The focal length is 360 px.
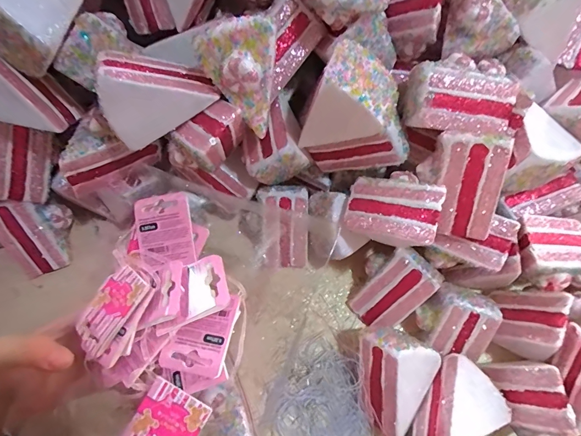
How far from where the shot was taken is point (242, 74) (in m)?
0.257

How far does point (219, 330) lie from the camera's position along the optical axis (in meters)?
0.255

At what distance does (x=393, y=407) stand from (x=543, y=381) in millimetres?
119

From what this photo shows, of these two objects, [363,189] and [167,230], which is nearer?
[167,230]

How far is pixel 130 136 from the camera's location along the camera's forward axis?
0.281m

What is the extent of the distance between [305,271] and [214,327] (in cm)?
15.1

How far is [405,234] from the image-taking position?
28.5 cm

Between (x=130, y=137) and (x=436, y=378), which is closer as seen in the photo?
(x=130, y=137)

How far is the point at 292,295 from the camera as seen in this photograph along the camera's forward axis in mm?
384

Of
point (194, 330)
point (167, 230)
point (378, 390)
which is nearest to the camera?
point (194, 330)

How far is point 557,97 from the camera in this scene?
1.114 feet

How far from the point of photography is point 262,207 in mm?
372

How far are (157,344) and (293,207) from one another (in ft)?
0.587

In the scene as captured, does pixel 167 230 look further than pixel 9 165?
No

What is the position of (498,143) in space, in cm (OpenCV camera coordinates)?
(15.8, -5.7, 27.0)

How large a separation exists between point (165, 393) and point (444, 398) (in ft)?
0.723

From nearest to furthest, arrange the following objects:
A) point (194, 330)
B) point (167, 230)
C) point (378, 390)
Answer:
point (194, 330) → point (167, 230) → point (378, 390)

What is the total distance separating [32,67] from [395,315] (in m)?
0.385

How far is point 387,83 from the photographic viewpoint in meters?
0.280

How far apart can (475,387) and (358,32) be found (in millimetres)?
319

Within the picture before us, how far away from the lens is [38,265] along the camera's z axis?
1.277 feet

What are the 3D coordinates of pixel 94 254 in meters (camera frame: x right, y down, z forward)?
(-0.223, 0.042, 0.404)

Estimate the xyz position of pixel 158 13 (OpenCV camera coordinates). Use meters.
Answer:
(-0.126, -0.194, 0.337)
